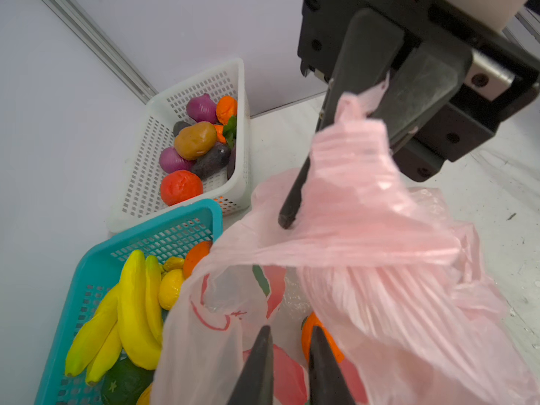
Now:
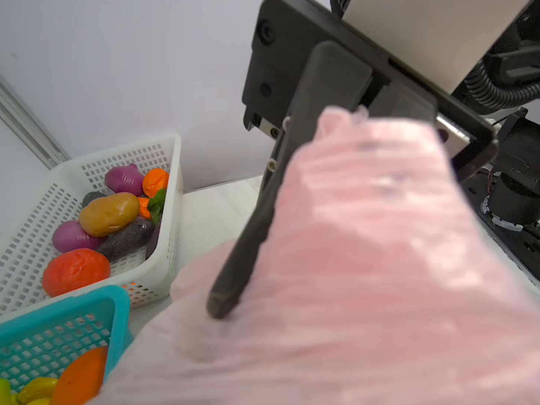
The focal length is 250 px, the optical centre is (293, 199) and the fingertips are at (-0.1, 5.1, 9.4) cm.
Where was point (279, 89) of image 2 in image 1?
[328, 44]
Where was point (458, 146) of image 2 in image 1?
[498, 89]
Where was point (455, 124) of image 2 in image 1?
[499, 65]
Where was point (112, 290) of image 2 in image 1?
[207, 202]
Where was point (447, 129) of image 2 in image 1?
[488, 72]
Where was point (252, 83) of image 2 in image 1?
[305, 39]
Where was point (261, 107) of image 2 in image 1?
[314, 60]
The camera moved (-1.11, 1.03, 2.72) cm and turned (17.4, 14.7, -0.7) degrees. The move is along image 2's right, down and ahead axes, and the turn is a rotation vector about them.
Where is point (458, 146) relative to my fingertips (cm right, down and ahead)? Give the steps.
Match in image 1: (498, 89)
Lens distortion: small
Corrected for the turn = (498, 89) rotated by (-17.4, -14.7, 0.7) degrees = (398, 182)
Disparity in x = 398 - 458 = -60 px
Pixels from centre = 398 - 293 = 105 px
Depth = (focal length * move right - pixels from centre * move ahead) / disparity = (250 * (-1.11) - 105 * 2.72) / (-60) = (-277.5 - 285.6) / (-60) = -563.1 / (-60) = 9.4 cm
Right of the camera = (x - centre x) * depth / focal length = (458 - 293) * 9.4 / 250 = 6.2 cm
Down from the camera = (y - centre y) * depth / focal length = (146 - 199) * 9.4 / 250 = -2.0 cm
Offset = (right, down, depth) - fingertips = (6.2, -2.0, 9.4) - (-0.1, 5.1, 9.4) = (6.3, -7.1, 0.0) cm
If I closed now, would that point be between the fingertips? no
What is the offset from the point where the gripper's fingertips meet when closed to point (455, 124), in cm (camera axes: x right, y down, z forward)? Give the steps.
Match in image 1: (499, 65)
Lens distortion: small
Corrected for the turn = (499, 65) rotated by (-17.4, -14.7, 0.7) degrees = (396, 165)
Disparity in x = 396 - 455 = -59 px
Pixels from centre = 396 - 293 = 103 px
Depth = (focal length * move right - pixels from centre * move ahead) / disparity = (250 * (-1.11) - 103 * 2.72) / (-59) = (-277.5 - 280.16) / (-59) = -557.66 / (-59) = 9.5 cm
Right of the camera: about 6.2 cm
Down from the camera: about -2.7 cm
Offset = (right, down, depth) - fingertips = (6.2, -2.7, 9.5) - (-0.1, 5.1, 9.4) = (6.3, -7.8, 0.1) cm
If I closed now, would that point be between the fingertips? no
